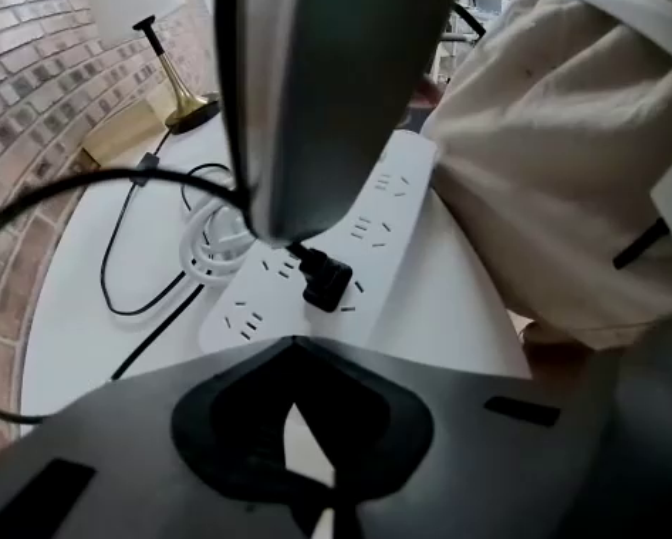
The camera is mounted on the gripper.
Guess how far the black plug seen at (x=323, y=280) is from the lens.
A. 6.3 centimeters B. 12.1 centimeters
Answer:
B
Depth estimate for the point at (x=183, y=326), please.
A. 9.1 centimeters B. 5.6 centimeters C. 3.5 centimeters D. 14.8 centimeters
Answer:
D
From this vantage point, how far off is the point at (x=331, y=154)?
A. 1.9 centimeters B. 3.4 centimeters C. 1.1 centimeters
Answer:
B
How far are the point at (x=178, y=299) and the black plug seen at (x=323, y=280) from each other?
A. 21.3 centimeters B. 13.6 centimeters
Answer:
B
